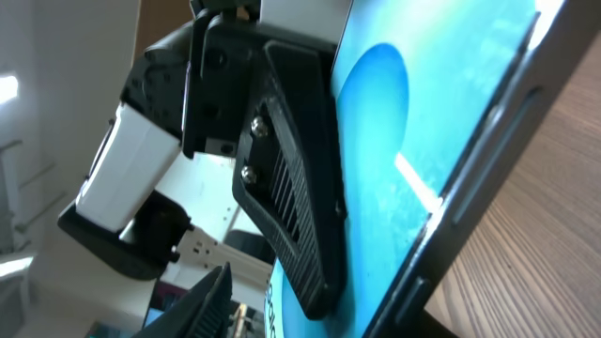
Q: Give the depth of the surface at (123,289) relative to the camera.
A. 211 centimeters B. 328 centimeters
A: B
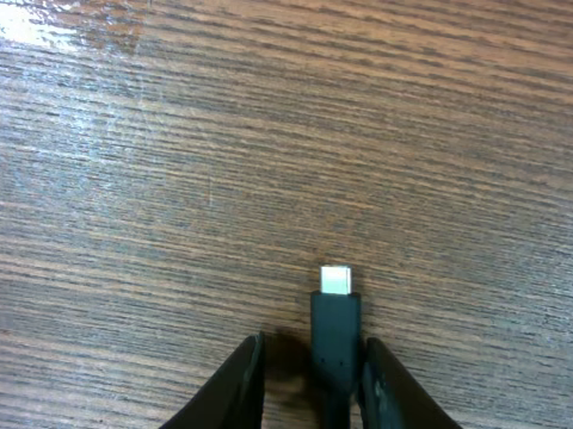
Q: Give the depth of the surface at (10,409) relative to the camera.
A. 15 centimeters B. 10 centimeters
A: B
